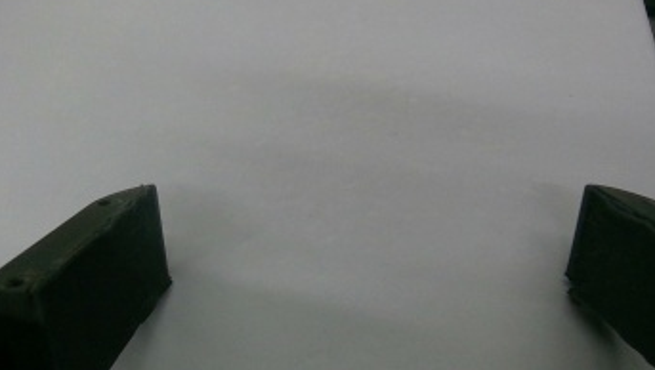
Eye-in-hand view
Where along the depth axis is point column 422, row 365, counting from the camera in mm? around 104 millimetres
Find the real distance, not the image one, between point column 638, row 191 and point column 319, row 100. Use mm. around 100 millimetres
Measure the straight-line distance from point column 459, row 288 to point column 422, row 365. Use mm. around 22 millimetres
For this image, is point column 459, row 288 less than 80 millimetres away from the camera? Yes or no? no
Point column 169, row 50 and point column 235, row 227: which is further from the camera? point column 169, row 50
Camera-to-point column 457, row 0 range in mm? around 153 millimetres
